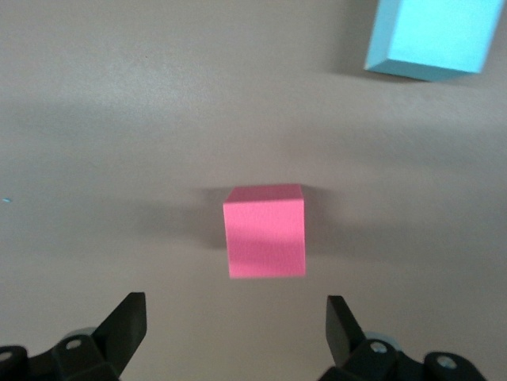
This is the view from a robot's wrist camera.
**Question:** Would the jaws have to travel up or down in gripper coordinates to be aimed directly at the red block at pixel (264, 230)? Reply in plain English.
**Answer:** To aim directly at the red block at pixel (264, 230), the end effector must shift, in its own frame, up.

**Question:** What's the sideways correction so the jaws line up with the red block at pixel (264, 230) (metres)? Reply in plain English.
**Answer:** Relative to the jaws, the side-to-side position of the red block at pixel (264, 230) is 0.017 metres to the right.

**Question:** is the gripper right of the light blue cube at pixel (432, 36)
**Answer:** Nope.

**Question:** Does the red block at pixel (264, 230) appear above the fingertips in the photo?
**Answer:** Yep.

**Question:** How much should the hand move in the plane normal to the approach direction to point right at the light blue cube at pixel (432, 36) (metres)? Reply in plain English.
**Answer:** In gripper coordinates, pointing the fingers straight at the light blue cube at pixel (432, 36) calls for a shift of 0.120 metres to the right and 0.157 metres up.

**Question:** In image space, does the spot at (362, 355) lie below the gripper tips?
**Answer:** Yep.

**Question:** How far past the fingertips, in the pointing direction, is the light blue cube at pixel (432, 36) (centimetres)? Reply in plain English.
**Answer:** The along-axis distance from the fingertips to the light blue cube at pixel (432, 36) works out to 3.9 centimetres.

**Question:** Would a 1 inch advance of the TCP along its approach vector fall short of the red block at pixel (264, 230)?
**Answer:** Yep.

